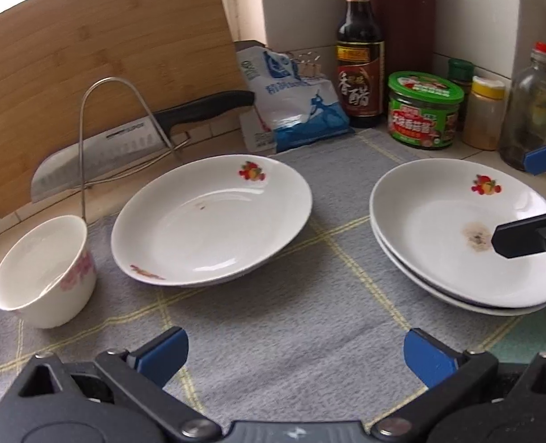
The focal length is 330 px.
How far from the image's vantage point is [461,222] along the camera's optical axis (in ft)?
0.88

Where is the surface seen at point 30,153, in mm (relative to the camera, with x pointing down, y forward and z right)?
(-86, 312, -287)

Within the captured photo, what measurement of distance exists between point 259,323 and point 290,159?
9.11 inches

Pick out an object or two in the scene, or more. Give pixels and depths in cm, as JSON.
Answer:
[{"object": "single deep plate", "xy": [211, 219], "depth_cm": 32.1}, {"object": "grey mat", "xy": [300, 304], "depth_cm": 23.6}]

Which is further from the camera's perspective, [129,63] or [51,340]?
[129,63]

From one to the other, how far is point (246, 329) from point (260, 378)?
40 mm

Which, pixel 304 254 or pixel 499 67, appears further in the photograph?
pixel 499 67

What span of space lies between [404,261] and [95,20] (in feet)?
1.37

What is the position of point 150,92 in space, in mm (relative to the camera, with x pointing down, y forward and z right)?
(-156, 363, -148)

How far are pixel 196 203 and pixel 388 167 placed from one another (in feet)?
0.72

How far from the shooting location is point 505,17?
1.012ft

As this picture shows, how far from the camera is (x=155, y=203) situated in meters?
0.33

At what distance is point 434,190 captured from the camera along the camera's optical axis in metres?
0.30

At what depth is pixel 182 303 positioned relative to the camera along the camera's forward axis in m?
0.25

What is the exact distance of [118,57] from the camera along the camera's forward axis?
1.096ft

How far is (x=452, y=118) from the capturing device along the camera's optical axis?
0.37 meters

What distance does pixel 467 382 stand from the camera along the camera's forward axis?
0.217 ft
